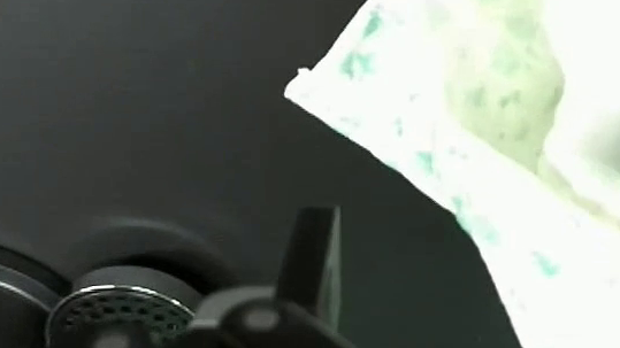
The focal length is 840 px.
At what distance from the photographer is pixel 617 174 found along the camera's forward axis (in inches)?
8.72

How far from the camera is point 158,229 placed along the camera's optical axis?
45.6cm

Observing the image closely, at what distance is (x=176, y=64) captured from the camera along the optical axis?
0.399 m

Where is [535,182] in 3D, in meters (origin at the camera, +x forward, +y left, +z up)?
(0.235, -0.064, -0.002)

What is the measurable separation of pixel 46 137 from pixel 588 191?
0.290m

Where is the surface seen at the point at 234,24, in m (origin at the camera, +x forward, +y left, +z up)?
(0.384, 0.033, 0.067)

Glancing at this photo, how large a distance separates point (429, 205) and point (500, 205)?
184 millimetres

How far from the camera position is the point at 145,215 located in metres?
0.452

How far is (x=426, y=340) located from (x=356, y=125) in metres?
0.156

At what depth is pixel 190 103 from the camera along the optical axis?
1.346ft

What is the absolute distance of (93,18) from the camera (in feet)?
1.281

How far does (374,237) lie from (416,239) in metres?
0.022

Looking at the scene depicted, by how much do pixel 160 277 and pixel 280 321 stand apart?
13.36 inches

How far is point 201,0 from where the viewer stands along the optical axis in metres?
0.378

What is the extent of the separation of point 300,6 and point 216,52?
46 mm

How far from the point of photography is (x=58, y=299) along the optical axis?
0.476m

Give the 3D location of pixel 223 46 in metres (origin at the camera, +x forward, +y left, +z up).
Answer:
(0.390, 0.038, 0.059)

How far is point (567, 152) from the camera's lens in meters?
0.232
